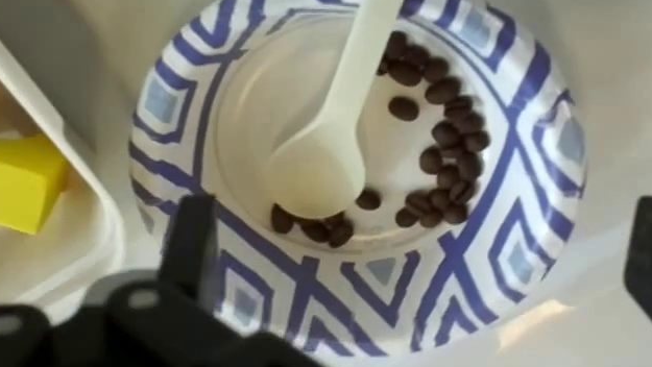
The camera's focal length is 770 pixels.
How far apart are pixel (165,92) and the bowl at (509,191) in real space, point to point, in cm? 12.2 centimeters
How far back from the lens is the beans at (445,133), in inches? 10.9 inches
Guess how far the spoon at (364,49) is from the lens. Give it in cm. 22.6 centimeters
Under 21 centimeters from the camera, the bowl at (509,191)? no
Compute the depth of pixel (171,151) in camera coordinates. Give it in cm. 25.9 centimeters
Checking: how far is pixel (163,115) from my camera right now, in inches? 9.6 inches
